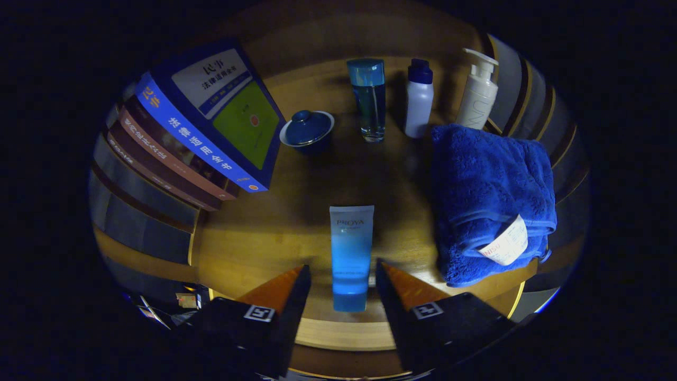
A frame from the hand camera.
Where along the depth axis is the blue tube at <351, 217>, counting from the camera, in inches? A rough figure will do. That's 7 inches.
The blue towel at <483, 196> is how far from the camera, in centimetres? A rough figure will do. It's 10 centimetres away.
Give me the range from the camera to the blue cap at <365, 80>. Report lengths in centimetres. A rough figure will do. Depth: 13 centimetres.
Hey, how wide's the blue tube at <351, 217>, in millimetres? I'd estimate 37 millimetres.
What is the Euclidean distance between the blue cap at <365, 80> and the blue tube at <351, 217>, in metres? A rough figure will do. Somewhere around 0.16 metres.
